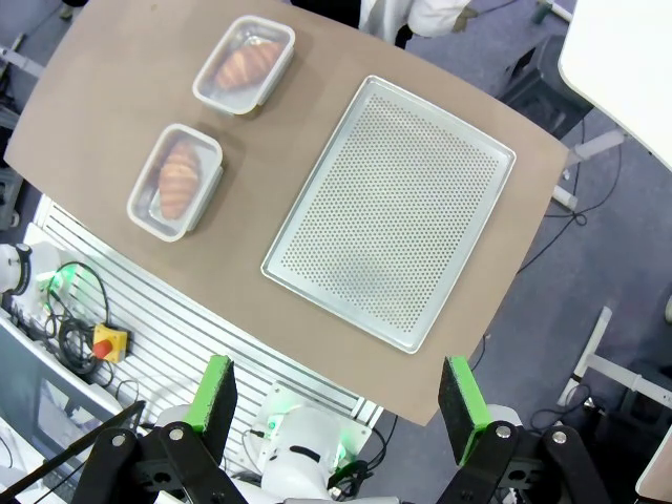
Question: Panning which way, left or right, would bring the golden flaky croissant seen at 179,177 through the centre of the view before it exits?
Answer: Left

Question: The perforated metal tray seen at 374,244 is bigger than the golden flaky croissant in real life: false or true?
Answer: True

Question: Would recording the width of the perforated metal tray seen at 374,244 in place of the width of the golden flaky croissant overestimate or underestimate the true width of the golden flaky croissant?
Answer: Overestimate

